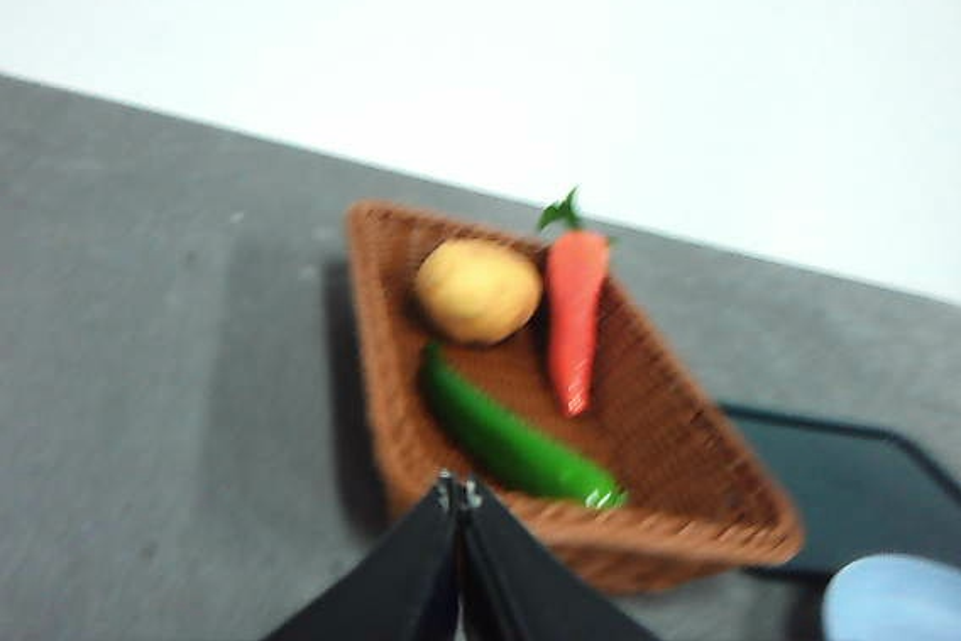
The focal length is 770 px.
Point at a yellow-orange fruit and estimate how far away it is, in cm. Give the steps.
Position in the image: (481, 288)
Edges: (427, 257), (524, 322)
Apparent span = √((524 - 427)² + (322 - 257)²) = 117 px
Physical span ≈ 7.3 cm
Depth = focal length · physical span / apparent span = 770 · 7.3 / 117 = 48.0 cm
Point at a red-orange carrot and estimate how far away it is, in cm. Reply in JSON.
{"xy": [576, 315], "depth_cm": 48.5}
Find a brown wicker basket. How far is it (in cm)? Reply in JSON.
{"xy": [701, 477], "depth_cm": 38.6}
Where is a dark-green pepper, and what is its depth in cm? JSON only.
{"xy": [515, 442], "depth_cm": 36.7}
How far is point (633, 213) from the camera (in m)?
0.87
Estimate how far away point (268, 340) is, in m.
0.44
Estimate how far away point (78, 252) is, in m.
0.45
